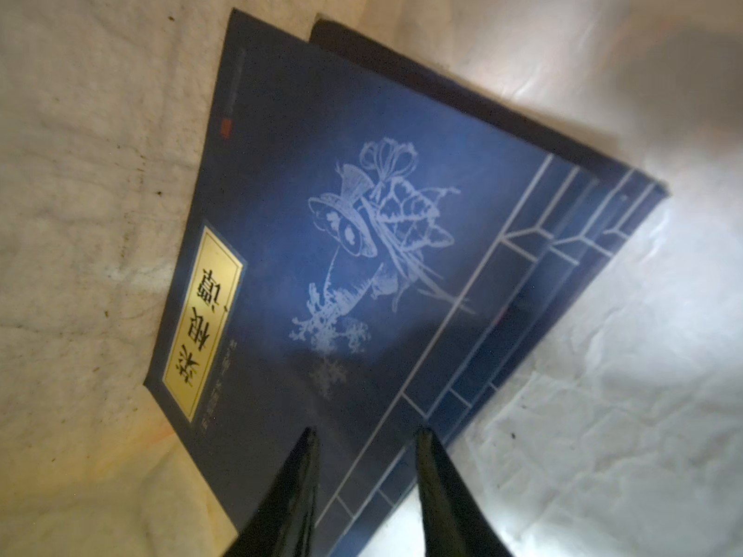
Is the navy books at (367, 217) inside 0.03 m of the manipulator's finger tips?
A: No
B: Yes
A
Is the yellow label at (202, 323) inside 0.06 m of the manipulator's finger tips?
A: Yes
B: No
B
